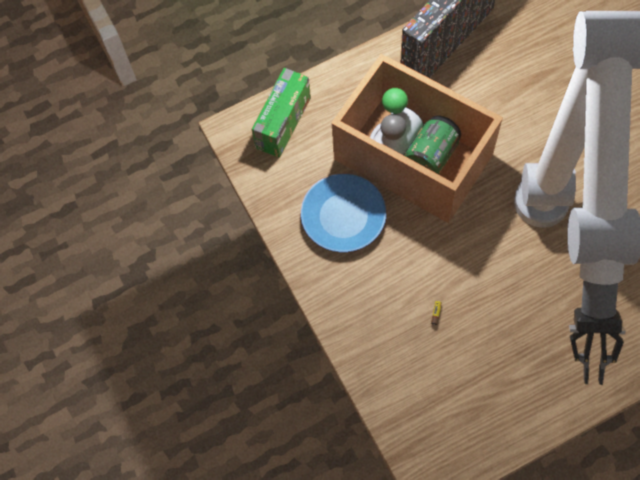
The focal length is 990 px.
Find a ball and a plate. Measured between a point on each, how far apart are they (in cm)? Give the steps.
Ball: pixel (394, 101), depth ≈ 211.2 cm
Plate: pixel (343, 212), depth ≈ 219.8 cm
Offset in the image plane ≈ 25.7 cm
Depth offset = 219.8 − 211.2 = 8.6 cm
Total distance = √(offset in the image plane² + depth offset²) = √(25.7² + 8.6²) = 27.1 cm
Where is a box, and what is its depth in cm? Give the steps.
Location: (281, 112)
Edges: (261, 150), (301, 74)
Span in pixels = √((301 − 261)² + (150 − 74)²) = 86 px
Physical span ≈ 19.3 cm
Distance from the camera = focal length × physical span ÷ span in pixels = 990 × 19.3 ÷ 86 = 222.2 cm
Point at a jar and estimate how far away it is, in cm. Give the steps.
Location: (435, 143)
Edges: (419, 132), (451, 153)
Span in pixels = √((451 − 419)² + (153 − 132)²) = 38 px
Physical span ≈ 8.3 cm
Distance from the camera = focal length × physical span ÷ span in pixels = 990 × 8.3 ÷ 38 = 216.2 cm
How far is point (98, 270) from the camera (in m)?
3.163
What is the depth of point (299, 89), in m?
2.216
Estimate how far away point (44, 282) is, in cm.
315.6
